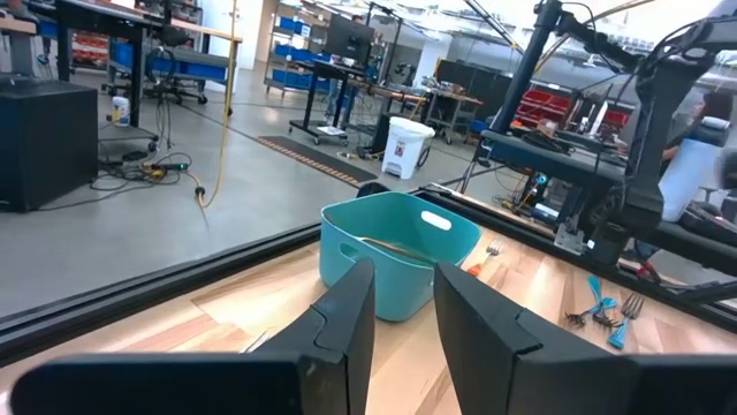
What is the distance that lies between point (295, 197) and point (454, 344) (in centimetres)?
311.2

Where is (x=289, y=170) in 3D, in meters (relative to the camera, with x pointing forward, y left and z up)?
(3.759, 0.825, 0.418)

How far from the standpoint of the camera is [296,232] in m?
0.50

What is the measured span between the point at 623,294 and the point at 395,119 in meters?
3.94

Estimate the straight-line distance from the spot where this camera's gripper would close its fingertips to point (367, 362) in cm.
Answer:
2.9

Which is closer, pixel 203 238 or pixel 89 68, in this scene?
pixel 203 238

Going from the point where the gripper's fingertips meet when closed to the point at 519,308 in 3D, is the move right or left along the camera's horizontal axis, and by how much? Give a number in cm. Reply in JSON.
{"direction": "right", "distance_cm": 2.0}

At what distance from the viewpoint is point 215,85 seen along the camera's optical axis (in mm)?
5917

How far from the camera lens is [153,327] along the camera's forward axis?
0.31 metres

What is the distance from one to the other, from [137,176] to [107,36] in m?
1.05

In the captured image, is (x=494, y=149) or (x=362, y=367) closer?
(x=362, y=367)

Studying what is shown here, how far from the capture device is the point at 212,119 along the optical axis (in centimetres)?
482.1

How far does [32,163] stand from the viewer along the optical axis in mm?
1905

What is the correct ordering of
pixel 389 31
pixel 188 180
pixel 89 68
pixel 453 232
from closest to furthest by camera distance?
pixel 453 232, pixel 188 180, pixel 89 68, pixel 389 31

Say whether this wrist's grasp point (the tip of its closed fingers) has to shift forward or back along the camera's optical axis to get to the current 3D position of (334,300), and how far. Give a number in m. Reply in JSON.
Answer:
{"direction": "back", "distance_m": 0.032}

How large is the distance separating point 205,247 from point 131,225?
1.446 feet

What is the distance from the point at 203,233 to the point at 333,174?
190.1 centimetres

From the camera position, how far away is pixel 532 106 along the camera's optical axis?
14.175 feet

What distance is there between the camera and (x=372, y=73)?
5.01m

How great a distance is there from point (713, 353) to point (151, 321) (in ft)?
2.25

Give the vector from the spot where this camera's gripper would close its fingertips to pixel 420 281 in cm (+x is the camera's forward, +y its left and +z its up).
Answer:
(25.5, -3.8, -4.9)

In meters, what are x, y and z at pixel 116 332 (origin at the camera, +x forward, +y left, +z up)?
(0.292, 0.201, -0.096)

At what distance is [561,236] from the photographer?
769mm

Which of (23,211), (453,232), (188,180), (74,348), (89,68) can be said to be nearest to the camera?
(74,348)

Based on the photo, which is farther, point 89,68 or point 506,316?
point 89,68

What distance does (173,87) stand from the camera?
16.118 feet

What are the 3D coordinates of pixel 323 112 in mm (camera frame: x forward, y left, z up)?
(5757, 750, 1530)
